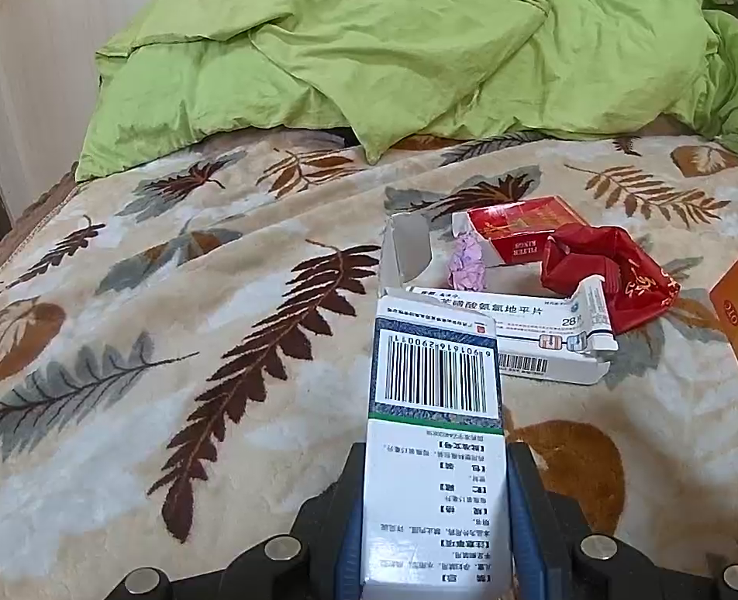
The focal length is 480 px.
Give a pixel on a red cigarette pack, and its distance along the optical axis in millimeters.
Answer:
(522, 228), 314 millimeters

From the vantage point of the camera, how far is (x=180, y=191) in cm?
51.4

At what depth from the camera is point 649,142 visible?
0.54 metres

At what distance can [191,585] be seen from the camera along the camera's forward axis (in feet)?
0.23

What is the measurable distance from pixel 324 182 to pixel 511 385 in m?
0.32

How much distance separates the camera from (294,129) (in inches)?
22.98

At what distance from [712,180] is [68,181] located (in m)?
0.89

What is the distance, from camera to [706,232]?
1.063 ft

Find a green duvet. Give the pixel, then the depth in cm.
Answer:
(405, 50), 50.0 cm

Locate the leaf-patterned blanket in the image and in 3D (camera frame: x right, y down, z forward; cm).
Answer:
(212, 321), at (-10.1, 1.2, 29.4)

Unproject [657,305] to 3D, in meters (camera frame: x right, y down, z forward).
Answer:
(0.166, 0.001, 0.240)

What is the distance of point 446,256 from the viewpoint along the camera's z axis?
32.6 cm

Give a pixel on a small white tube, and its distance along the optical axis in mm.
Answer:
(599, 321), 214 mm

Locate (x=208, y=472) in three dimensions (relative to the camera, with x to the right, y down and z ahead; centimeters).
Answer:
(-7.4, 7.5, 19.5)

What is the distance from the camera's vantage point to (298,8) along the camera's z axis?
508mm

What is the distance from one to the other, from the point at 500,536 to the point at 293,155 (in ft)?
1.67

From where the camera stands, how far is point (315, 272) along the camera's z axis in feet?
1.07

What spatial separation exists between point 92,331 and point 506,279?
281 mm

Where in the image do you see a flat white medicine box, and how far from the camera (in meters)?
[522,329], 0.235 meters

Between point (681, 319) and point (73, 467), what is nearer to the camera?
point (73, 467)

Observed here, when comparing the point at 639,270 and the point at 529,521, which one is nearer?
the point at 529,521

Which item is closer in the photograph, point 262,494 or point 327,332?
point 262,494

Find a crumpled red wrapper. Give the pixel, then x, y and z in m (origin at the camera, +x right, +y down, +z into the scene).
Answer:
(607,274), at (0.137, -0.016, 0.251)
